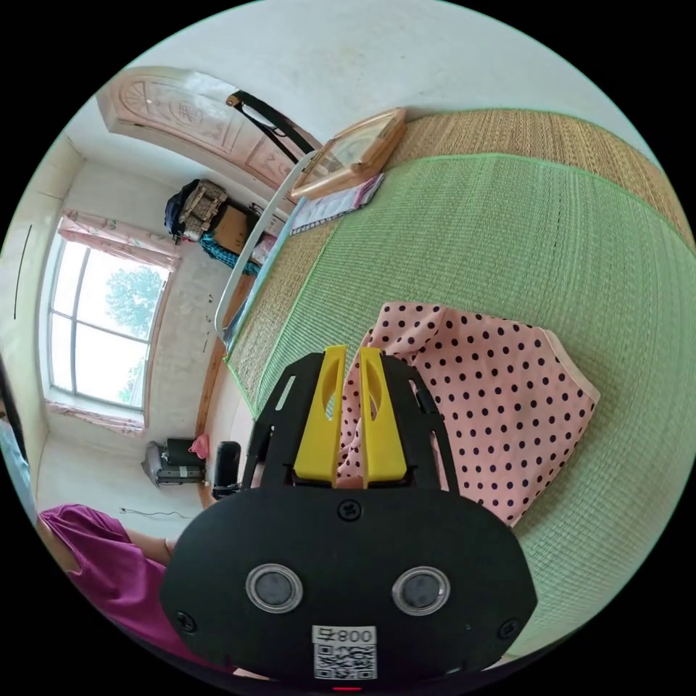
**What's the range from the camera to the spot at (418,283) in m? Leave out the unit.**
0.29

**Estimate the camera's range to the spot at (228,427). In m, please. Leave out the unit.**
2.20

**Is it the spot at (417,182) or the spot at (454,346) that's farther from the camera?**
spot at (417,182)

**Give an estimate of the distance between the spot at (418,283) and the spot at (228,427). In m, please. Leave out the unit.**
2.74

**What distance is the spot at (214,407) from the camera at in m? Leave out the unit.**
2.62

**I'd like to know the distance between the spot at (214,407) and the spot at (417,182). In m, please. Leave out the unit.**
3.41

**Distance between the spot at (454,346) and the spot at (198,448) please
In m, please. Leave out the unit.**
3.83

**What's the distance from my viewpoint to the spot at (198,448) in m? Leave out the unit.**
2.55

